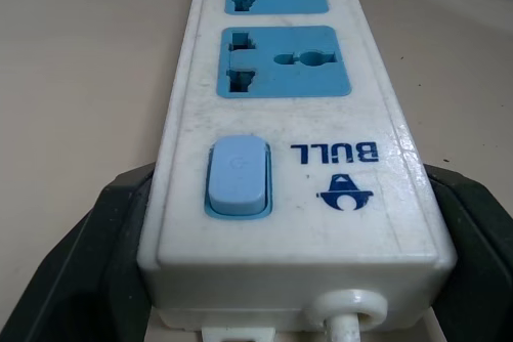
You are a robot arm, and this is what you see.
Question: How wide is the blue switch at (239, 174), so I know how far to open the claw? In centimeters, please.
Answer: Just about 1 centimeter.

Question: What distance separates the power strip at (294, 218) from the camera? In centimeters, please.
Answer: 7 centimeters, roughly.

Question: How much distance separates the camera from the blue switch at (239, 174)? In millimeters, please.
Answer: I'd estimate 77 millimeters.

